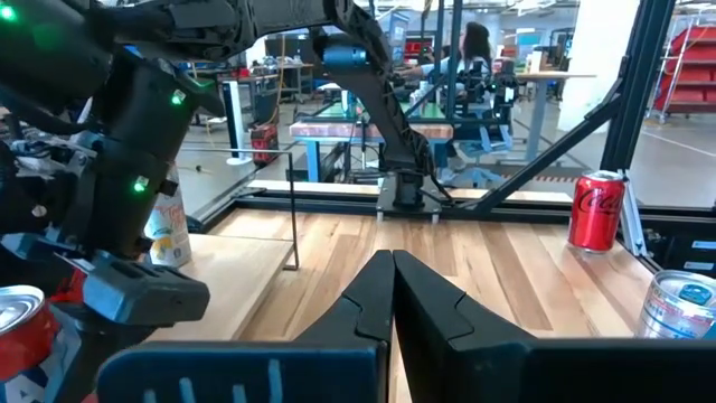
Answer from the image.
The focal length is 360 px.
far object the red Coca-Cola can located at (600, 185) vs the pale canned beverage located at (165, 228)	The red Coca-Cola can
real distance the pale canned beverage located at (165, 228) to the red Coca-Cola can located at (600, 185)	24 inches
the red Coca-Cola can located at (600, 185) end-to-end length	5 inches
